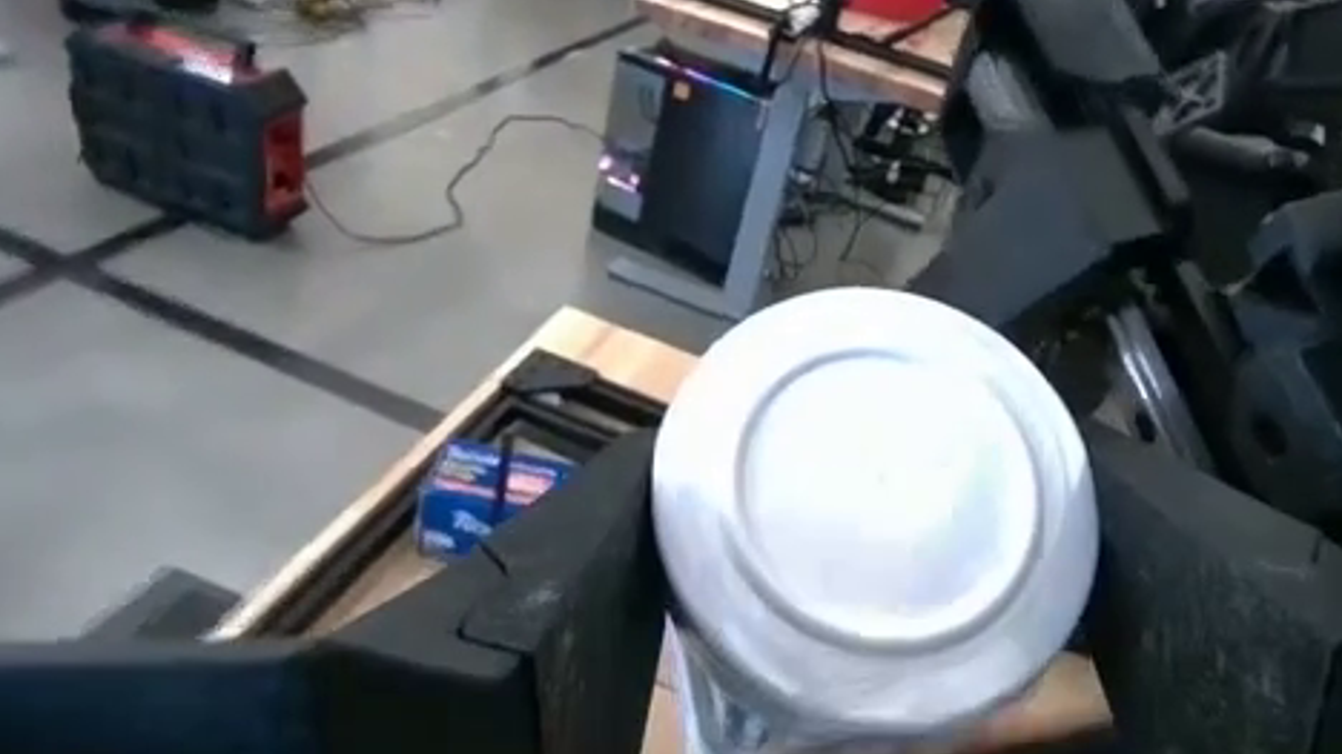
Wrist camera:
The white-lidded jar measures 4.2 centimetres across.
Measured from the camera, the white-lidded jar is 8.7 centimetres away.
